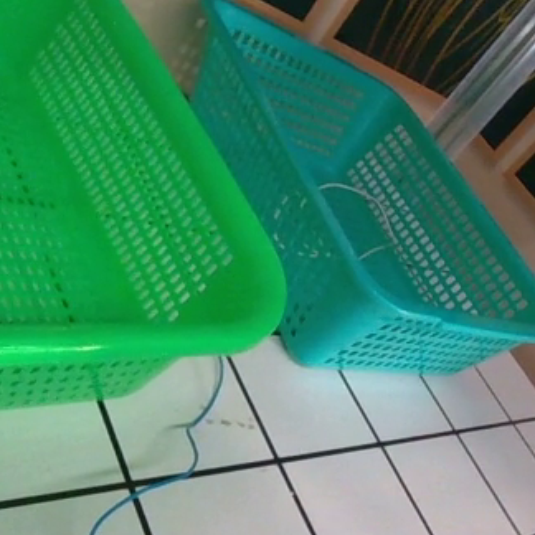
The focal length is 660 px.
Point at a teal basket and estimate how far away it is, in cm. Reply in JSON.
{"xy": [405, 279], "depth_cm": 64.1}
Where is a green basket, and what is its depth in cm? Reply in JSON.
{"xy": [27, 230], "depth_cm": 38.2}
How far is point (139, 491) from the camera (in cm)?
32.3
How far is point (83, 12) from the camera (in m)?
0.43
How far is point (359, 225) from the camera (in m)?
0.67
